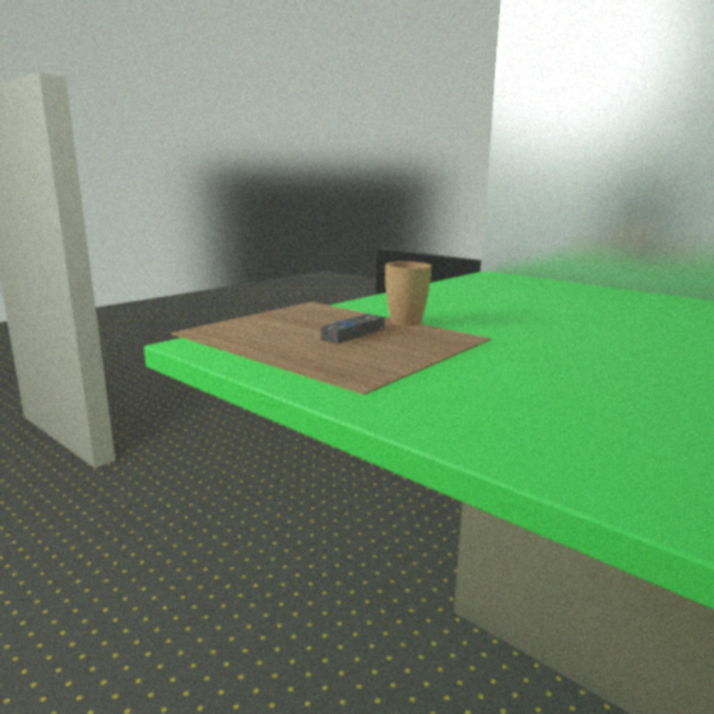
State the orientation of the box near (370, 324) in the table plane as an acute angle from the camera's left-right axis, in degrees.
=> 51
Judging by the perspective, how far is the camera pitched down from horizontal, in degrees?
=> 18
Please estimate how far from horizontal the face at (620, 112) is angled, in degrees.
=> 90
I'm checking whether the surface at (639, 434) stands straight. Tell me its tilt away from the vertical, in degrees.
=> 90
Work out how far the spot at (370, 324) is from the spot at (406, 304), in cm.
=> 6
